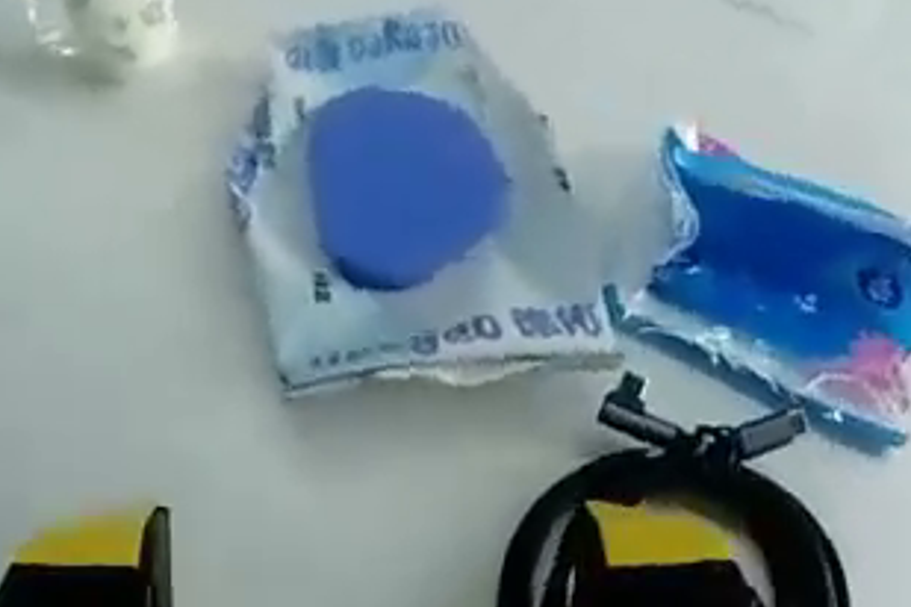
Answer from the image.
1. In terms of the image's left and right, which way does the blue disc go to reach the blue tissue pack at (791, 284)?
right
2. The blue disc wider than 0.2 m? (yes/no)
no
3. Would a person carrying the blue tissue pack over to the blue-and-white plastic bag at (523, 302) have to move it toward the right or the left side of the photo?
left
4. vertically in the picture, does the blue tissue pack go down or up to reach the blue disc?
up
